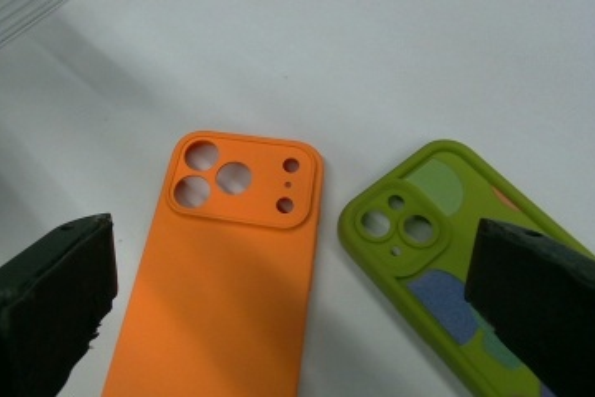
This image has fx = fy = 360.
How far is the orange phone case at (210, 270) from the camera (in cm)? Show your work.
Real size ~ 7.4 cm
Opposite edges: (142, 261), (310, 283)
Size in pixels = sqrt((310 - 142)**2 + (283 - 261)**2) = 169 px
Distance = focal length * real size / size in pixels = 360 * 7.4 / 169 = 15.8 cm
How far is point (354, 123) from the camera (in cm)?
19.0
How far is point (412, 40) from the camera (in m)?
0.21
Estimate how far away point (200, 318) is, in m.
0.15
